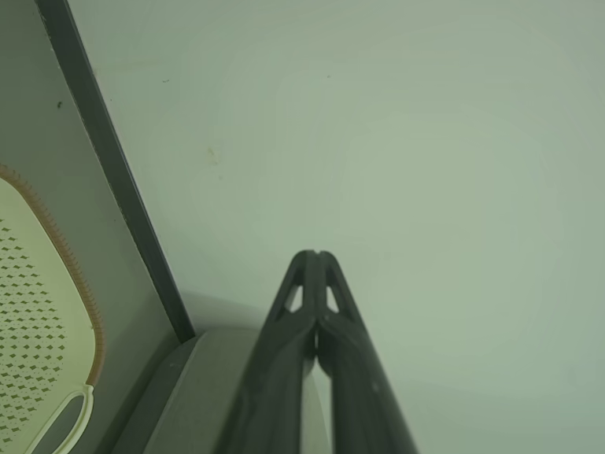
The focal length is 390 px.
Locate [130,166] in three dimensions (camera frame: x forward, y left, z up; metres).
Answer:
(0.680, 0.299, 0.106)

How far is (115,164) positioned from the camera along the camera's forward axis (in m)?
0.681

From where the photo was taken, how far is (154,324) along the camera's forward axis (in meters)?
0.829

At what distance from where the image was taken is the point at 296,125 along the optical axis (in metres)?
0.617

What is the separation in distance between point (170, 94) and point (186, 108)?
30 millimetres

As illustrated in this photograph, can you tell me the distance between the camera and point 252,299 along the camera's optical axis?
78.6 cm

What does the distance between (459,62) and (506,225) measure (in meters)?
0.276

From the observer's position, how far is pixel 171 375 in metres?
0.794

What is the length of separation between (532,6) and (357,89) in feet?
0.811

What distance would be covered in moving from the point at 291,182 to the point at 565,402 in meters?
0.712

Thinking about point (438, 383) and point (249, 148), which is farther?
point (438, 383)

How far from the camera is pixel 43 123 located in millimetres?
603

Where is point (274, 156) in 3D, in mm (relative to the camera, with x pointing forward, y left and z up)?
(644, 44, 117)

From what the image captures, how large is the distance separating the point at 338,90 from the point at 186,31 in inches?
9.40

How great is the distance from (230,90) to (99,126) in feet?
0.782

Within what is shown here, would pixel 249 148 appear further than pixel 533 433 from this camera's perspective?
No

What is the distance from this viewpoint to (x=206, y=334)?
84.6cm

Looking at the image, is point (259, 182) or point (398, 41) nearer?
point (398, 41)

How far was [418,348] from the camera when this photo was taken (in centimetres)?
77.7

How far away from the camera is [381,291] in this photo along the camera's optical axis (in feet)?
2.404

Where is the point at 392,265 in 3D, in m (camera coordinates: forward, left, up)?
(0.705, -0.168, -0.071)
